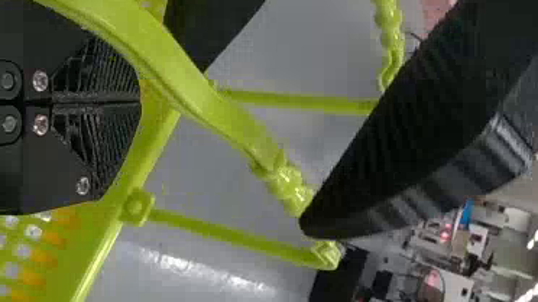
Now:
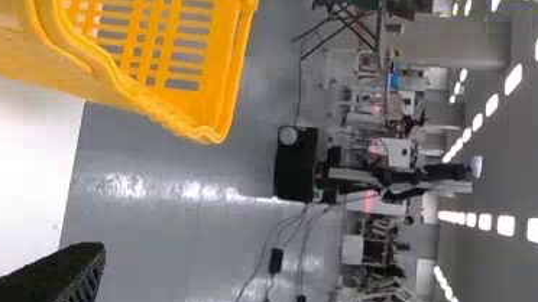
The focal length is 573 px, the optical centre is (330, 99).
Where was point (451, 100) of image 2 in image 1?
[529, 245]
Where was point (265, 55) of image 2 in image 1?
[330, 164]
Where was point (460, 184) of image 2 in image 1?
out of view
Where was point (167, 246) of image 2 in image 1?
out of view
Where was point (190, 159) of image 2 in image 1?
[216, 259]
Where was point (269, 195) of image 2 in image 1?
out of view
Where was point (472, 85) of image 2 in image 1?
out of view
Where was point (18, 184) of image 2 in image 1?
out of view
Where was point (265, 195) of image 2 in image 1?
out of view
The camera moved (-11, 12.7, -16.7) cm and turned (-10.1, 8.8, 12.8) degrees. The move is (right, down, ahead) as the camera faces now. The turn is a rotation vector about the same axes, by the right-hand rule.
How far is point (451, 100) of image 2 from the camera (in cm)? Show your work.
In image 1: (529, 245)
Lens distortion: small
Corrected for the turn = (529, 245) rotated by (10.1, -8.8, -12.8) degrees = (446, 103)
Parallax in x = 446 − 451 = -5 px, too small to triangulate
Estimated depth ≈ 972.7 cm
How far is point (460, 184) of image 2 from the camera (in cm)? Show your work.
In image 1: out of view, so can't triangulate
Estimated depth ≈ 440.4 cm
